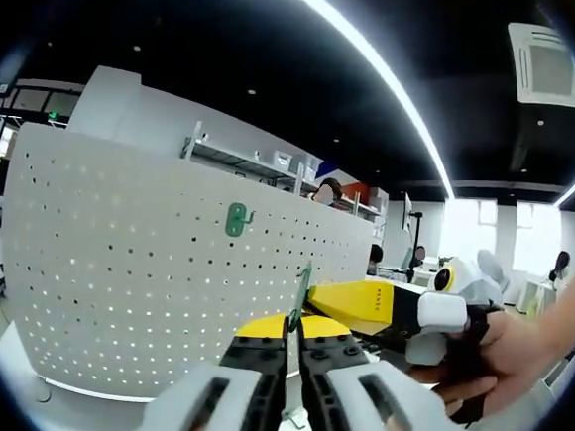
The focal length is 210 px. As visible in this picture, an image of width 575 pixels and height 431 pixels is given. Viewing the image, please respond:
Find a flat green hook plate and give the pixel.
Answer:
(302, 286)

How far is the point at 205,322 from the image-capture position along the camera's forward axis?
0.806 ft

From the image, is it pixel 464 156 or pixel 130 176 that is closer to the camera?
pixel 130 176

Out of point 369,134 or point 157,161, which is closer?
point 157,161

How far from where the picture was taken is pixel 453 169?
10.921ft

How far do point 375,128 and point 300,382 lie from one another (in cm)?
323.6

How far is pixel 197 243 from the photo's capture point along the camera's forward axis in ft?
0.784

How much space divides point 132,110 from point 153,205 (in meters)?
2.736

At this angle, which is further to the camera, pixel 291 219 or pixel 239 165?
pixel 239 165

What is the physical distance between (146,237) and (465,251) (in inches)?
235.20

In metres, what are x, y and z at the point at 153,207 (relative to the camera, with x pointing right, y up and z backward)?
(-0.151, 0.009, -0.201)

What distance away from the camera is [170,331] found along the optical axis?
8.37 inches

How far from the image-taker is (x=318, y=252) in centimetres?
37.5

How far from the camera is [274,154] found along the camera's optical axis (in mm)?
2695

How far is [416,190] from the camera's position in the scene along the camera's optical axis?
182.20 inches

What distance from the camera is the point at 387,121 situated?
2540mm

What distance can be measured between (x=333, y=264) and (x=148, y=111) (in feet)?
9.222

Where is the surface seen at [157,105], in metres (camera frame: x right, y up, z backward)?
(-1.683, 1.420, -2.045)

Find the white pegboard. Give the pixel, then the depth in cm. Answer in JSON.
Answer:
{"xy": [117, 271], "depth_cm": 17.4}
